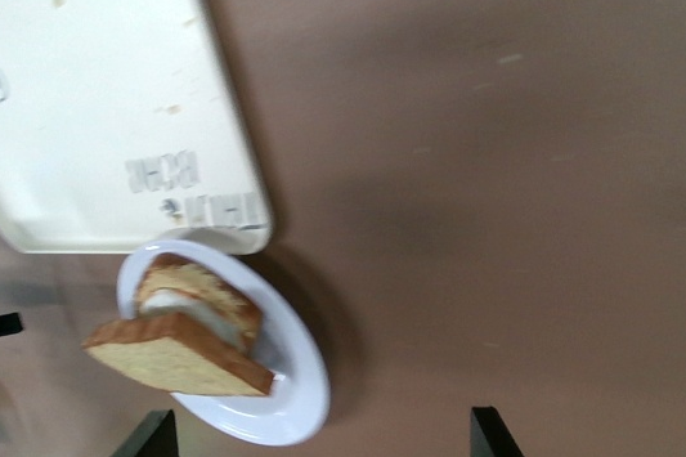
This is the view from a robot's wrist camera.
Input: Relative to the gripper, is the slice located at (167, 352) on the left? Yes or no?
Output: yes
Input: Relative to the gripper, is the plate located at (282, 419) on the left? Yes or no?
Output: yes
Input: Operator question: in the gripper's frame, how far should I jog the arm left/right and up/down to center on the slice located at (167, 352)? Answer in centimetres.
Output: 14 cm to the left, 6 cm down
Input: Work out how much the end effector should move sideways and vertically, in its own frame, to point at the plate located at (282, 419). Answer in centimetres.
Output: 6 cm to the left, 14 cm down
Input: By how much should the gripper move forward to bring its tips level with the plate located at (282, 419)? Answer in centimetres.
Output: about 28 cm
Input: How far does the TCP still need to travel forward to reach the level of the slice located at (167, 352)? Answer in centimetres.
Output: about 22 cm
